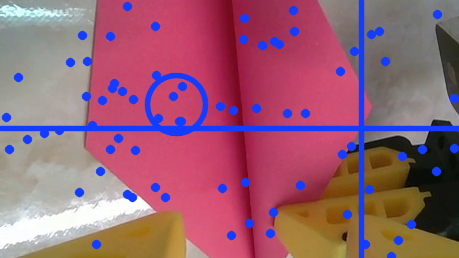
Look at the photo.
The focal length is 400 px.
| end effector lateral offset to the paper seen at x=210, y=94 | 2.4cm left |
